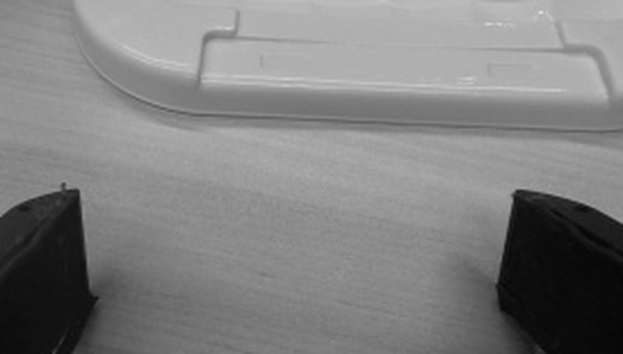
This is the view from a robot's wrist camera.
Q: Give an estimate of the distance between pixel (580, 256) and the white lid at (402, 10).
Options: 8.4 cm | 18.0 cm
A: 8.4 cm
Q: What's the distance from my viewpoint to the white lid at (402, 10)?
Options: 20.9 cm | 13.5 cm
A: 13.5 cm
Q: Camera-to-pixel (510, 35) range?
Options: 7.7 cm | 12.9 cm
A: 12.9 cm
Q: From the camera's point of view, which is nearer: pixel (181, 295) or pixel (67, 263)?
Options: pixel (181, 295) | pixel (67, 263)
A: pixel (67, 263)
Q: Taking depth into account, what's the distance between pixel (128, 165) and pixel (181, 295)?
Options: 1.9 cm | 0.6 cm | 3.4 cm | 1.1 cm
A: 3.4 cm
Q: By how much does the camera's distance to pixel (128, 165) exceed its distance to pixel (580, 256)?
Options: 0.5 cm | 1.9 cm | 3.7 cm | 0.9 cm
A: 3.7 cm
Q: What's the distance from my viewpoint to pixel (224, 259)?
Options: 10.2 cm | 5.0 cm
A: 10.2 cm
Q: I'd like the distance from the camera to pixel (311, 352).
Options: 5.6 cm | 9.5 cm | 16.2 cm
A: 9.5 cm
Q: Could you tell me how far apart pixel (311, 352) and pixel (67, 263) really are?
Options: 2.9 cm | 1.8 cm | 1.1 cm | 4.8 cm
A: 4.8 cm
